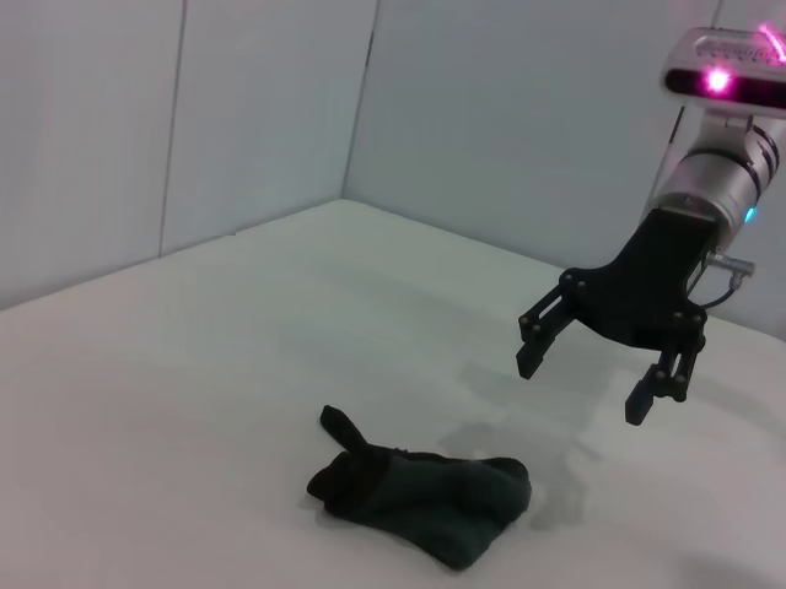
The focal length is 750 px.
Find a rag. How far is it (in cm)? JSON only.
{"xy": [418, 492], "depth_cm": 43.2}
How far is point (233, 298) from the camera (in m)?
0.664
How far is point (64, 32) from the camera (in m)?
0.525
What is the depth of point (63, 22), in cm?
52.1
